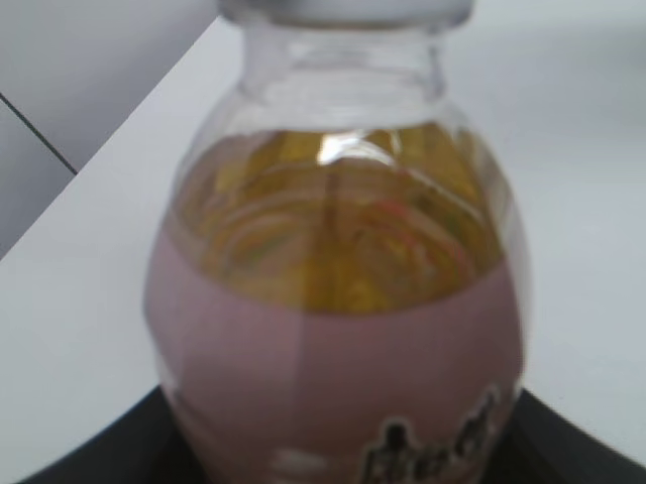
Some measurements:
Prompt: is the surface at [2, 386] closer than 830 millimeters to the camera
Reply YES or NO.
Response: YES.

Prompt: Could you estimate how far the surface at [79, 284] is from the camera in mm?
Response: About 374 millimeters.

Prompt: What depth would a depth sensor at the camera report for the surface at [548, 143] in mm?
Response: About 316 millimeters.

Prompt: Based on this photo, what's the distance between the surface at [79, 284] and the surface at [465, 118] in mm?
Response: About 309 millimeters.

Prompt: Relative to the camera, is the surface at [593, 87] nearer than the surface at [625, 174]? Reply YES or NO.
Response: NO.

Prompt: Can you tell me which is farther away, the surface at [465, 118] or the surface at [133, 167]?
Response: The surface at [133, 167].

